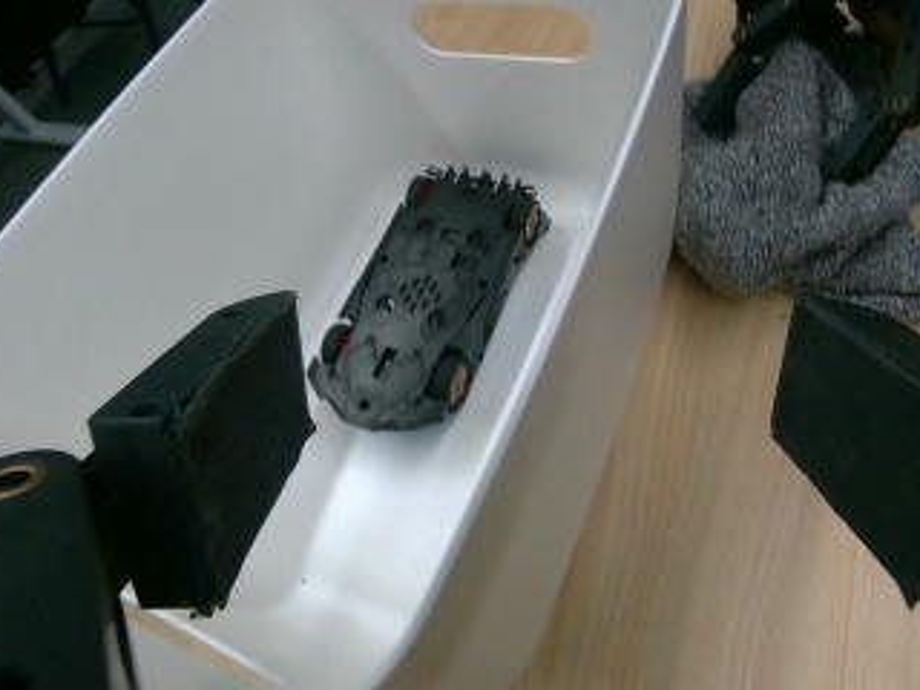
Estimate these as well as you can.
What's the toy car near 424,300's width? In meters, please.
0.067
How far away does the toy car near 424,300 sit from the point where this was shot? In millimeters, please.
286
